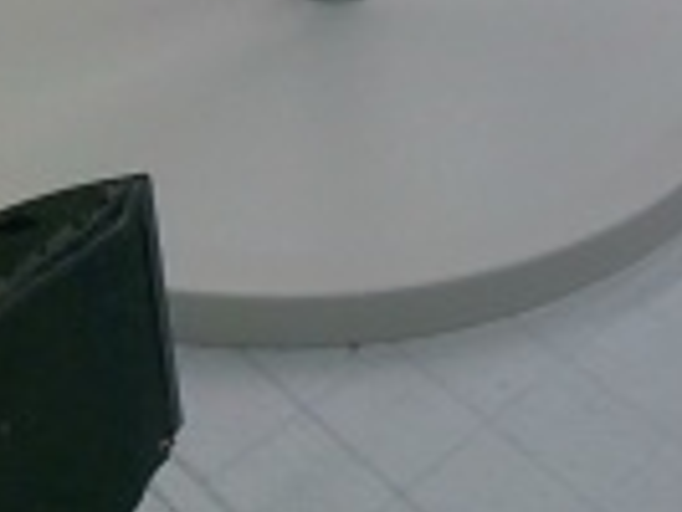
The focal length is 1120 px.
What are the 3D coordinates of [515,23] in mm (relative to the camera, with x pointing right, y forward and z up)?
(41, 259, 55)

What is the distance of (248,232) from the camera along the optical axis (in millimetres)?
212

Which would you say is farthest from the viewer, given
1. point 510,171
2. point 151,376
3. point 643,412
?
point 510,171

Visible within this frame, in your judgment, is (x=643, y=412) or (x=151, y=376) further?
(x=643, y=412)

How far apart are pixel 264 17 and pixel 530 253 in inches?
3.88

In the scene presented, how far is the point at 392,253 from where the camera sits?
205mm

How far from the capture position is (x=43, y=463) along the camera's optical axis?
0.268 feet

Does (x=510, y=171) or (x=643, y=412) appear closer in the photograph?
(x=643, y=412)

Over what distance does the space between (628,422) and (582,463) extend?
0.012 metres

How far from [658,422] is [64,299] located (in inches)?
4.96

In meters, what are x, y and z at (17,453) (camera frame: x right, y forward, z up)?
(-0.020, 0.078, -0.012)

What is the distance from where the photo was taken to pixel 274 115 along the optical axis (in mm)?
238

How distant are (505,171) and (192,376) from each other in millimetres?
70

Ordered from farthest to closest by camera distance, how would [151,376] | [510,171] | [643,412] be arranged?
[510,171]
[643,412]
[151,376]

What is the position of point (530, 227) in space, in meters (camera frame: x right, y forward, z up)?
(0.036, 0.207, 0.005)

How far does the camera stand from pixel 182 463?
188 millimetres

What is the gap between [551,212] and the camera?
0.687ft

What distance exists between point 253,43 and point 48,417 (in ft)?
0.606

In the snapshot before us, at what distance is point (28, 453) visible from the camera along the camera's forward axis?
3.14 inches

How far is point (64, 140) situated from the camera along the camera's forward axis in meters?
0.235

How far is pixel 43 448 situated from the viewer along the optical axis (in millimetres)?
82

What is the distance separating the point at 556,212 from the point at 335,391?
0.174ft
